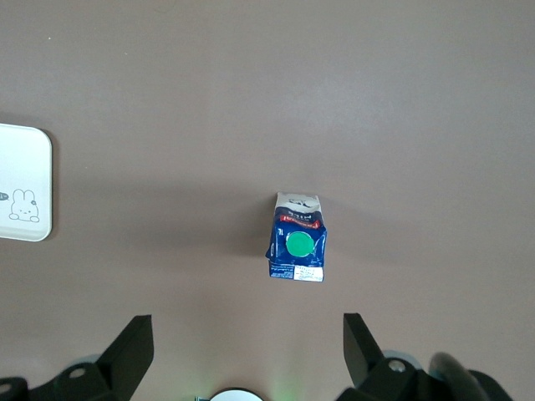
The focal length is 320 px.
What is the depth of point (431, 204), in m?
0.597
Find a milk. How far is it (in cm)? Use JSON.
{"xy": [298, 242], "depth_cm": 41.1}
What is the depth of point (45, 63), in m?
0.576
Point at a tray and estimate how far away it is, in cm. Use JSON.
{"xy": [20, 180], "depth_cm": 61.1}
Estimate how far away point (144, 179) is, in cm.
60.8
